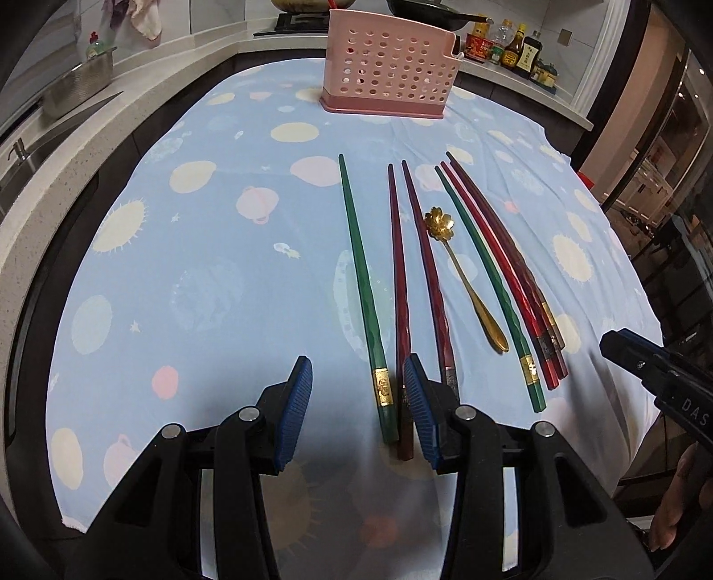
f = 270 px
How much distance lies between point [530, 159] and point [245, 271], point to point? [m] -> 0.431 meters.
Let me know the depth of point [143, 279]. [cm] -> 14.9 centimeters.
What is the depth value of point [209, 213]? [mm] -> 186 millimeters.
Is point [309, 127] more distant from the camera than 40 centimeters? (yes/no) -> No.
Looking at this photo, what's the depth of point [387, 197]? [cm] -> 21.7 centimeters.
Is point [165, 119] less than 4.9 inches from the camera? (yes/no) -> No.
